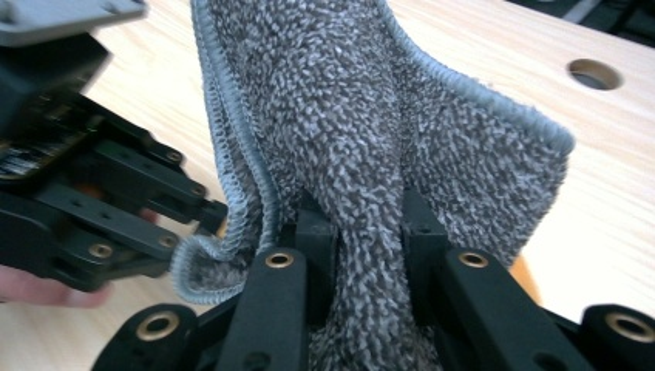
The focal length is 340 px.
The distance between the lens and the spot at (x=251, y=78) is 10.0 centimeters.
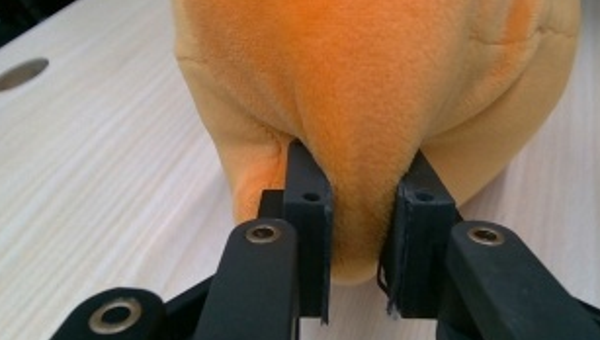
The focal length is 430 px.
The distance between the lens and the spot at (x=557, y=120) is 18.2 centimeters.
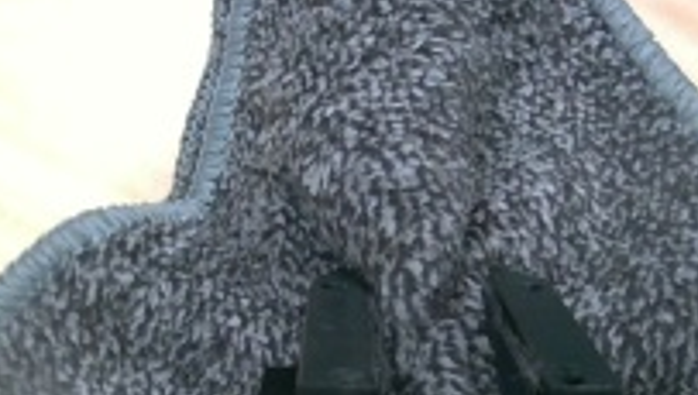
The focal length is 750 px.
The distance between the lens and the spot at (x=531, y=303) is 8.9 centimeters.
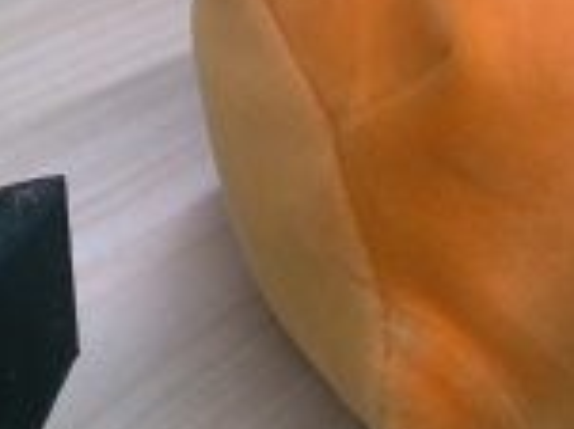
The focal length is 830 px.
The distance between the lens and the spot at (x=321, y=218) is 12.5 centimeters.
